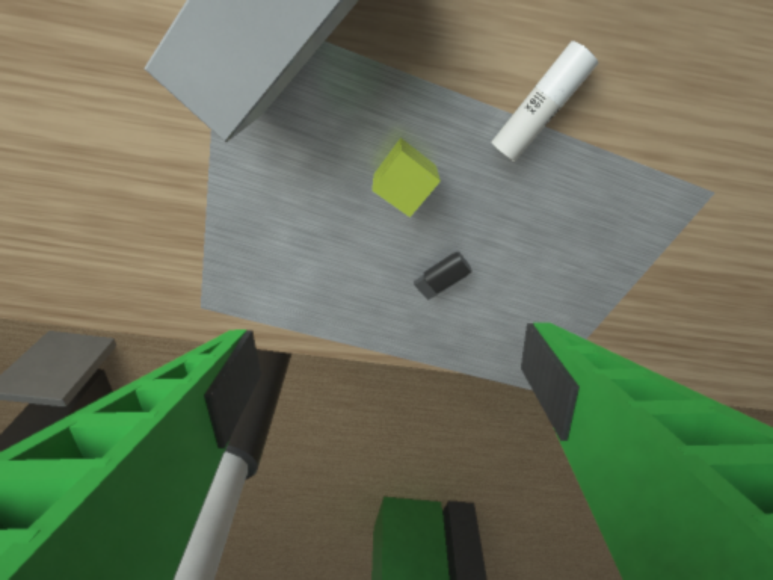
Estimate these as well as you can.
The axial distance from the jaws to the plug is 203 mm.
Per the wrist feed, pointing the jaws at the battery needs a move up.
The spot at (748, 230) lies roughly 357 mm from the fingertips.
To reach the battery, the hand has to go right.
